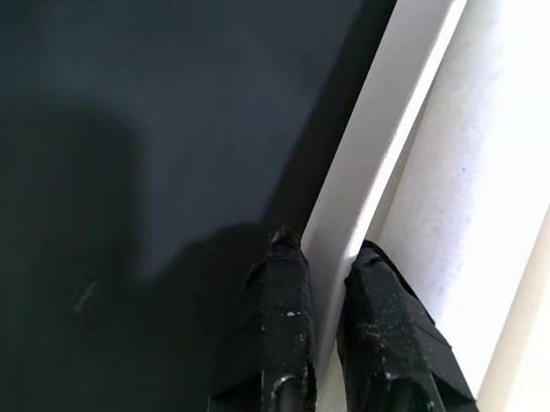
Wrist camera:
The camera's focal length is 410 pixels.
Input: I need the actual distance from the spot at pixel <10, 378> to the spot at pixel <144, 182>, not the on-screen one.
Output: It's about 5.9 centimeters.
Input: I need the actual distance from the spot at pixel <513, 168> to the spot at pixel <231, 202>, not the on-screen one.
Output: It's about 7.6 centimeters.
Input: I need the actual distance from the spot at pixel <327, 191> to the spot at pixel <30, 252>, not the on-screen one.
Output: It's about 7.6 centimeters.
